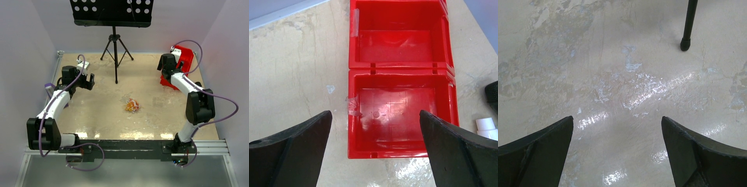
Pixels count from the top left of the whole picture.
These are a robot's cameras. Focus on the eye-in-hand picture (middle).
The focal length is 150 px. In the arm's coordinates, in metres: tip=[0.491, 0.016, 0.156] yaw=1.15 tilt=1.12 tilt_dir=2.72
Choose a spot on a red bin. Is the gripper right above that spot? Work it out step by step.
Red bin: at (401, 78)
Going straight down, the gripper lands at: (375, 123)
Error right in the picture ≈ 0.038 m
Error up in the picture ≈ 0.062 m
Picture right, in the arm's axes = (cos(yaw), sin(yaw)) = (cos(1.15), sin(1.15)) = (0.408, 0.913)
Picture up, in the arm's axes = (-sin(yaw), cos(yaw)) = (-0.913, 0.408)
Move = error right * picture right + error up * picture up = 0.038 * (0.408, 0.913) + 0.062 * (-0.913, 0.408) = (-0.041, 0.060) m
Goal = tip + move = (0.491, 0.016) + (-0.041, 0.060) = (0.450, 0.076) m
Length of the move = sqrt((-0.041)^2 + 0.060^2) = 0.073 m
Lined up (within 0.02 m)? 0.073 >= 0.02, so no
